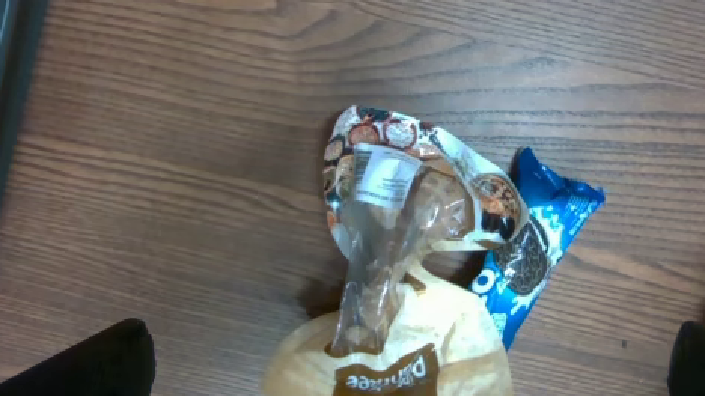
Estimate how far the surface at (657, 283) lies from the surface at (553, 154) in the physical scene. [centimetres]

11.7

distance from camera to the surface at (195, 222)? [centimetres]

34.2

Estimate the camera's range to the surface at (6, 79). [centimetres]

32.6

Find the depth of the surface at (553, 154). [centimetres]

31.4

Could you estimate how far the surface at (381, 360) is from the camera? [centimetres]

29.4

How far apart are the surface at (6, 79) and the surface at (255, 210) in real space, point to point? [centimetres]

17.3

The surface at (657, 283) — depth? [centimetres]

31.9

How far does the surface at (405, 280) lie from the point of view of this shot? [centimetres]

29.1

